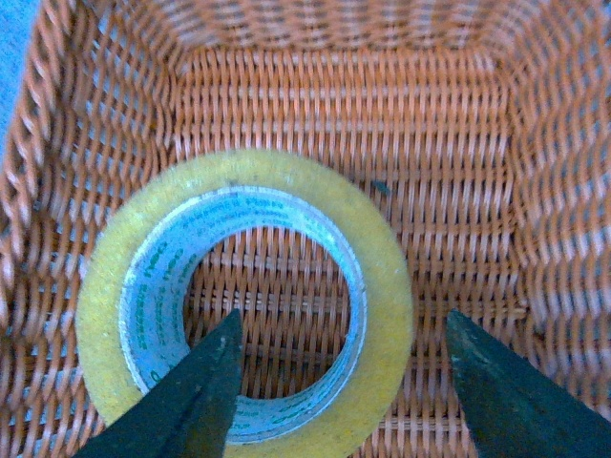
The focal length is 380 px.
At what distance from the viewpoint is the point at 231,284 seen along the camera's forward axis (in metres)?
0.173

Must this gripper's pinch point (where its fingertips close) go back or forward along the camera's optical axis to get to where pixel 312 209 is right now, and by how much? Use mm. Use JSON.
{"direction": "forward", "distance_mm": 29}

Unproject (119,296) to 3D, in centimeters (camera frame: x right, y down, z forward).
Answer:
(-6.1, 2.1, 12.4)

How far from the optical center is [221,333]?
0.286ft

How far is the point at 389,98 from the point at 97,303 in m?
0.158

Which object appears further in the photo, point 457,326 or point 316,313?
point 316,313

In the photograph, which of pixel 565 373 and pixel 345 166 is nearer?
pixel 565 373

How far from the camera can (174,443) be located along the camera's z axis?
64mm

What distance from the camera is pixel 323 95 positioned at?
19.5 centimetres

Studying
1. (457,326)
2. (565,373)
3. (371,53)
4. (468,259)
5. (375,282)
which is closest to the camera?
(457,326)

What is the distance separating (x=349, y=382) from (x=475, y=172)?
12.0cm

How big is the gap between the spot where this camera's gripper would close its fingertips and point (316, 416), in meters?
0.037

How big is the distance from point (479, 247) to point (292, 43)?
0.140 metres

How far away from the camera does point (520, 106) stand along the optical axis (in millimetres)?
182

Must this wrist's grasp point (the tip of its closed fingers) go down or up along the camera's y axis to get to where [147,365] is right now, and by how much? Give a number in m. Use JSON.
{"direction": "down", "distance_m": 0.021}

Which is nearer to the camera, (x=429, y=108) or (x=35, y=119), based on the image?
(x=35, y=119)

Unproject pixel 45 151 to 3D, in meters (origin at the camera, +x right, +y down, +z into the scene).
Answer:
(-0.094, -0.030, 0.136)

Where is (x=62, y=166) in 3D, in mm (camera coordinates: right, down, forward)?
(-93, -26, 143)

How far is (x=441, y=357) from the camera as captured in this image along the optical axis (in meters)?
0.163

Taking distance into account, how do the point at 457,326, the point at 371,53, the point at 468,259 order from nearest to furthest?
the point at 457,326 < the point at 468,259 < the point at 371,53

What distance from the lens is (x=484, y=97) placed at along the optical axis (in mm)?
188

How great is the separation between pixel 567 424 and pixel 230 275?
0.137 meters

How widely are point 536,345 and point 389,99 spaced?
13.1 centimetres

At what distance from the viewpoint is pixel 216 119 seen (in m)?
0.191

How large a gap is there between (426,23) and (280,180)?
12.6cm

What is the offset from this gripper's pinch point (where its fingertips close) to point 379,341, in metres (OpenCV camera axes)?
(0.015, 0.011, 0.018)

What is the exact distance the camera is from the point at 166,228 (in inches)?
5.19
